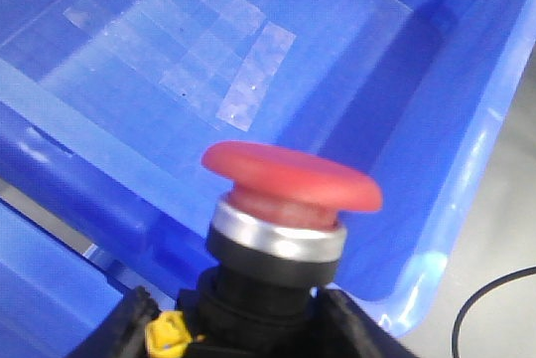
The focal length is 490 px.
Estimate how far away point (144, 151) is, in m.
0.385
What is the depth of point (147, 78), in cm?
41.8
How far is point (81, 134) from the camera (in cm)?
19.4
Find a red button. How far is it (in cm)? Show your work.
Location: (285, 187)
Edges: (206, 167), (376, 209)
Apparent span = sqrt((376 - 206)^2 + (209 - 167)^2) = 175 px
True span ≈ 3.9 cm
Distance from the camera = focal length * true span / apparent span = 490 * 3.9 / 175 = 10.9 cm
